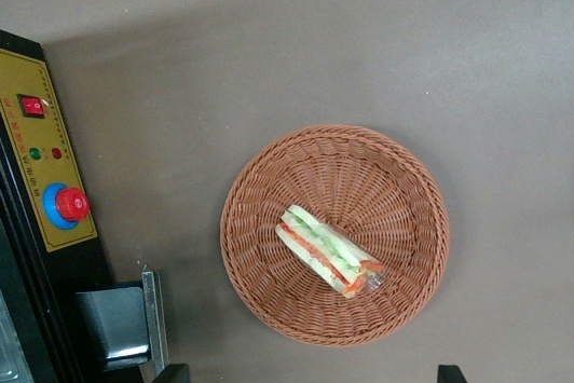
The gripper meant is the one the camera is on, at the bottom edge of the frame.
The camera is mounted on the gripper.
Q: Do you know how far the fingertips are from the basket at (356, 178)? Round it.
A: About 41cm from the basket at (356, 178).
